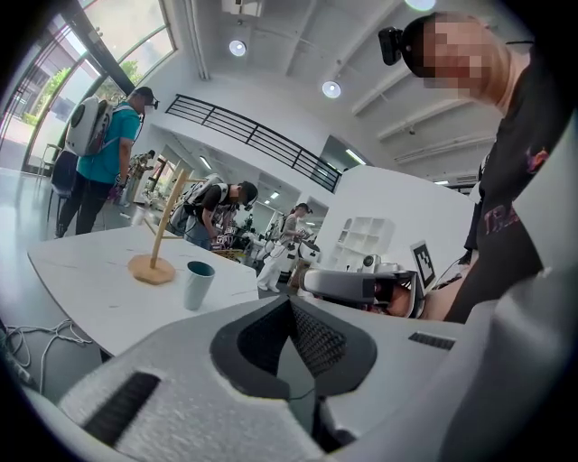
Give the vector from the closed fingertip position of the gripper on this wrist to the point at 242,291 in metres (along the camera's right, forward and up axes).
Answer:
(-0.198, 0.403, -0.201)

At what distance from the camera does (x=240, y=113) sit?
3176mm

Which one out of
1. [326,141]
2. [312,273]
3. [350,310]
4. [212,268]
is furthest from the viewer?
[326,141]

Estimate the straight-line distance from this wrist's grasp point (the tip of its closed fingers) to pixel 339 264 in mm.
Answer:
2710

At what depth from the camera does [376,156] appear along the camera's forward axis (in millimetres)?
4088

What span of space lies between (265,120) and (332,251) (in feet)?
13.386

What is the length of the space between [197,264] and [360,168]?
417.1cm

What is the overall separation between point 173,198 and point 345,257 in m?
2.653

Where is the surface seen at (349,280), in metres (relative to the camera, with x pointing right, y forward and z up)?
(0.049, 0.101, -0.041)

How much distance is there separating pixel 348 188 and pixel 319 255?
6.599 ft

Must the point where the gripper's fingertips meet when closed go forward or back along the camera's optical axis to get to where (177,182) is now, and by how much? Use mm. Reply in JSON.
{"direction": "forward", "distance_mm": 216}

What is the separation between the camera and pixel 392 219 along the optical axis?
6.534 feet

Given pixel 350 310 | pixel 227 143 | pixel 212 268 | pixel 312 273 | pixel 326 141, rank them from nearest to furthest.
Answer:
pixel 350 310, pixel 312 273, pixel 212 268, pixel 227 143, pixel 326 141

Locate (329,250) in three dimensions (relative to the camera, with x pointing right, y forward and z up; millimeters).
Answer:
(923, 3054, -480)

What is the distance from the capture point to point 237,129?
10.724 feet

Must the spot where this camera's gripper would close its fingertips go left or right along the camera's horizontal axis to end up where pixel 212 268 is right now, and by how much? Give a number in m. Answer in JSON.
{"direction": "left", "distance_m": 0.223}

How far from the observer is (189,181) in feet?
1.124

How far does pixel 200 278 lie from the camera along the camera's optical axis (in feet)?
0.941

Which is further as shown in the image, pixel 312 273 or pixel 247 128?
pixel 247 128

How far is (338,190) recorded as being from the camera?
151.14 inches

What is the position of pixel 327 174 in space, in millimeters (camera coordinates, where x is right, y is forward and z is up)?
(1181, 3967, 1708)

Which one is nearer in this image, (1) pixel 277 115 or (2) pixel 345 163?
(1) pixel 277 115

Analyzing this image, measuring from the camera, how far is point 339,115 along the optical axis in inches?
144.72

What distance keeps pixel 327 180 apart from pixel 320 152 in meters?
0.924

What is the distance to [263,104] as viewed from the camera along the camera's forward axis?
3259 mm

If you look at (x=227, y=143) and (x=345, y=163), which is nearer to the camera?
(x=227, y=143)

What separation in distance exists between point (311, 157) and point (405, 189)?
275.1 cm
